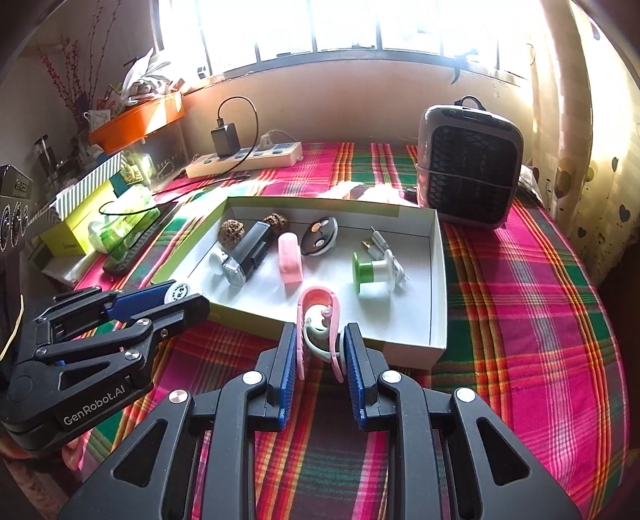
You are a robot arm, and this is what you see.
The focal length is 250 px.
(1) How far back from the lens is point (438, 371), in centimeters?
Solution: 14.5cm
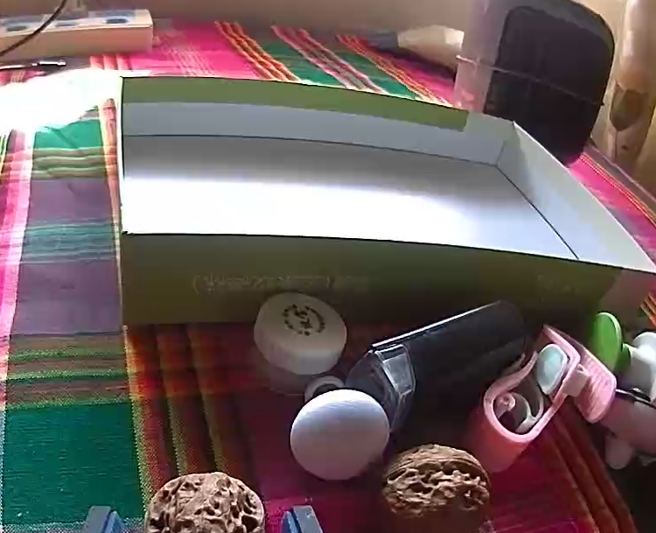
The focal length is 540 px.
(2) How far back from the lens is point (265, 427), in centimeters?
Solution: 14.6cm
